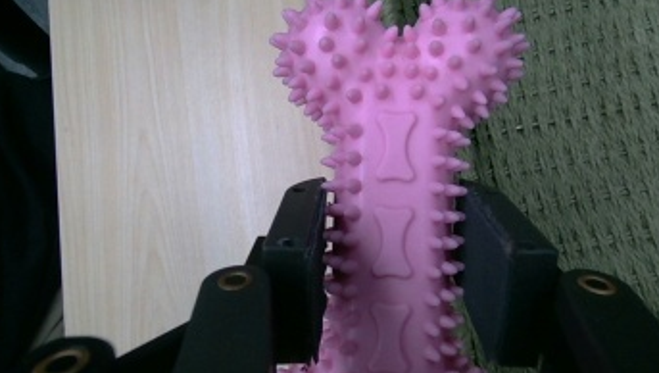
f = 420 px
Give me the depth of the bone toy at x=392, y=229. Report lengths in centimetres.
7 centimetres

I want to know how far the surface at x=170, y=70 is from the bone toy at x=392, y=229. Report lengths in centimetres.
29 centimetres

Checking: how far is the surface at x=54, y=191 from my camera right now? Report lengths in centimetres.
39 centimetres

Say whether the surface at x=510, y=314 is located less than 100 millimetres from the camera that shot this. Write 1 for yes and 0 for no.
1

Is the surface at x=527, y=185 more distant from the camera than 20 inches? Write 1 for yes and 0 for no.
0

